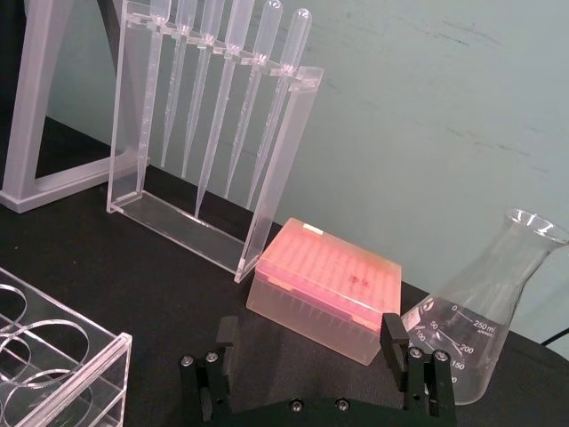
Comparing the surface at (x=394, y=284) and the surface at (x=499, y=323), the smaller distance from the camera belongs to the surface at (x=499, y=323).
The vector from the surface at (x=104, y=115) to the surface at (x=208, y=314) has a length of 701 mm.
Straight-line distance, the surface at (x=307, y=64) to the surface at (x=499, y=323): 519 mm.
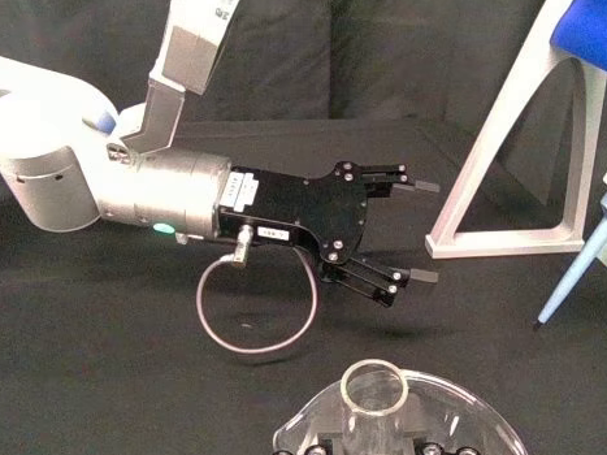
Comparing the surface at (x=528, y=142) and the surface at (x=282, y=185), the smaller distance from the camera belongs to the surface at (x=282, y=185).
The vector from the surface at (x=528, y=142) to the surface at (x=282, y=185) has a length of 598 mm.
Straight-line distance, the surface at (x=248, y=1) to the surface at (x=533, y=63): 407 mm.
